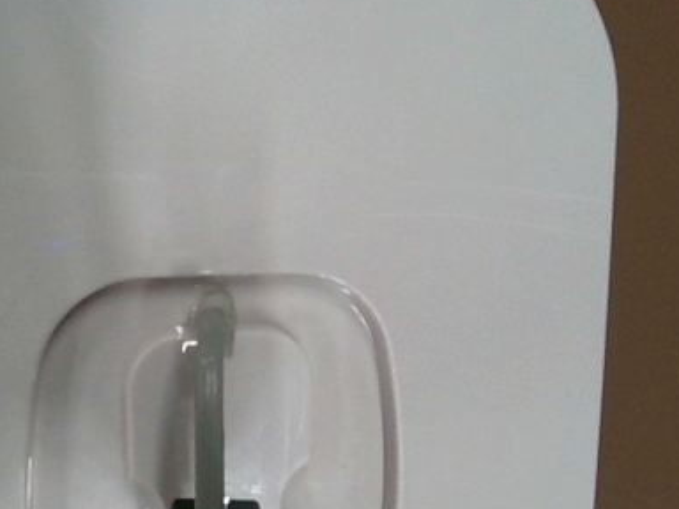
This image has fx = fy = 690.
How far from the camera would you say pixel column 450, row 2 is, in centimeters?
about 19.6 cm
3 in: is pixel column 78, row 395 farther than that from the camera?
yes
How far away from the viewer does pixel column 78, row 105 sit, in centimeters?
about 16.4 cm
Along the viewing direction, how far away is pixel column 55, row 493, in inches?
about 6.6 in
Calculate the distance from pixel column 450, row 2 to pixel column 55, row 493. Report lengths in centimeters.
about 16.9 cm
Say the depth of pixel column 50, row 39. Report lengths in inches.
about 6.4 in
